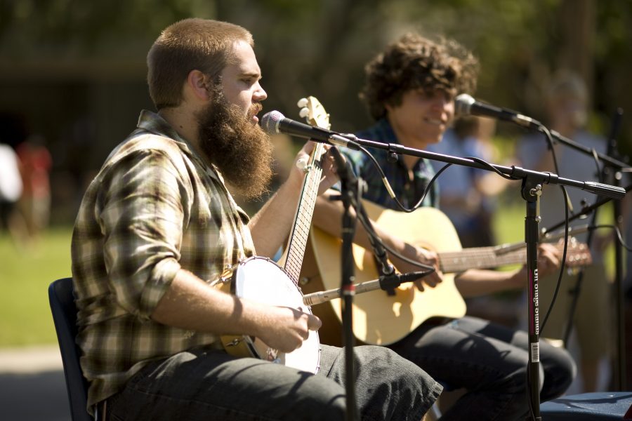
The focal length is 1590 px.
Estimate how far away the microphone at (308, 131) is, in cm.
493.0
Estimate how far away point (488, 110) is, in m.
6.816
